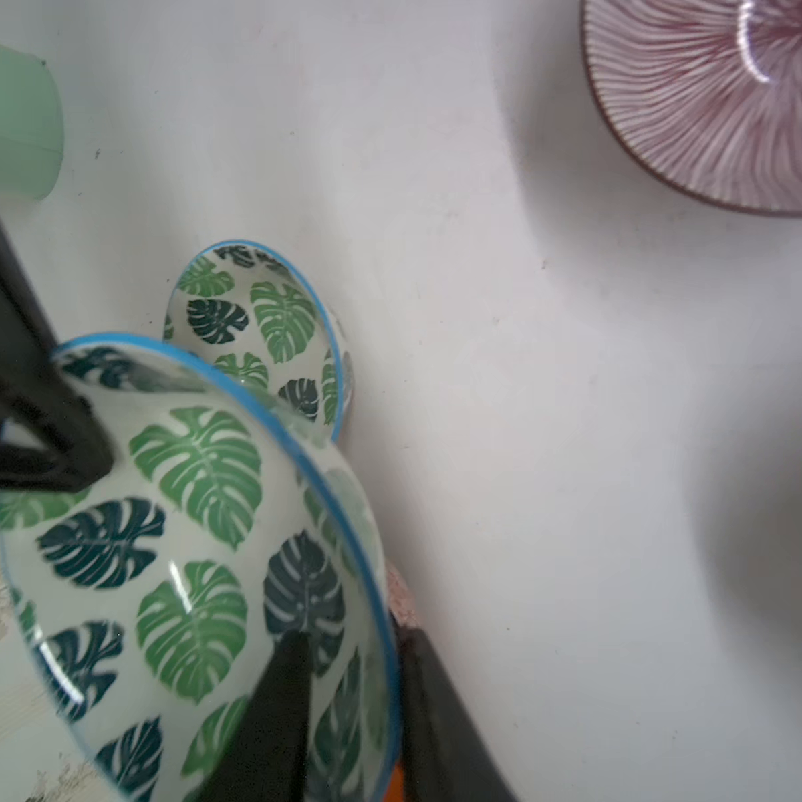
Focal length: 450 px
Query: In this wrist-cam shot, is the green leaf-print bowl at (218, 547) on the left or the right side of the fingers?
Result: Going by the photo, left.
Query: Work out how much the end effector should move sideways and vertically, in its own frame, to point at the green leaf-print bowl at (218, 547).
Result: Move the gripper 0.046 meters left and 0.022 meters down.
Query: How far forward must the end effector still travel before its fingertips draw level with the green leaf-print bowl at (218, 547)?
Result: 0.051 meters forward.
